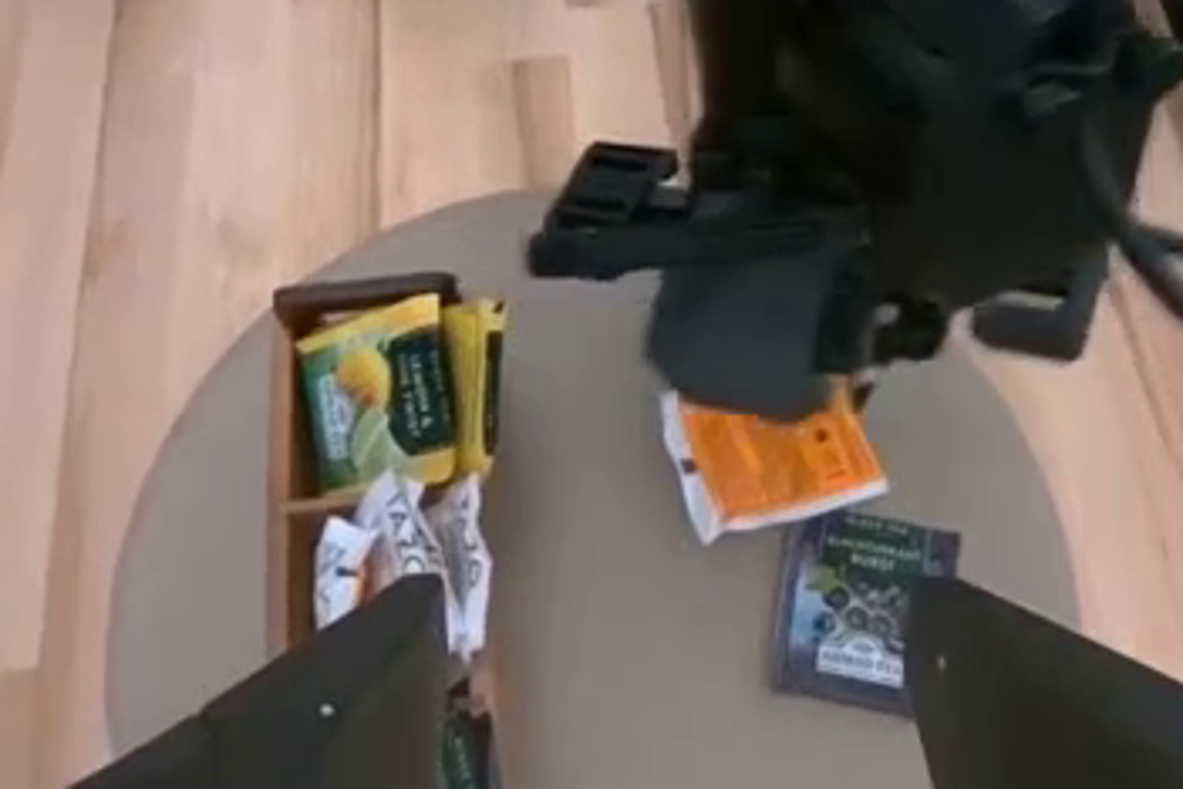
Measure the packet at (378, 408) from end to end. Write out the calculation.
True size ≈ 5.8 cm
Edge pixels: (366, 312), (386, 469)
Size in the image = sqrt((386 - 366)^2 + (469 - 312)^2) = 158 px
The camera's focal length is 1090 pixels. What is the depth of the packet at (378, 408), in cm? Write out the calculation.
Depth = focal length * true size / size in the image = 1090 * 5.8 / 158 = 40.0 cm
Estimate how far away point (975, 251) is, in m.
0.249
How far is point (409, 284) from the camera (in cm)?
40.1
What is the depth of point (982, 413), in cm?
45.4
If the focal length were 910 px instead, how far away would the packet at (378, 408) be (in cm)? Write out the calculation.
Depth = focal length * true size / size in the image = 910 * 5.8 / 158 = 33.4 cm
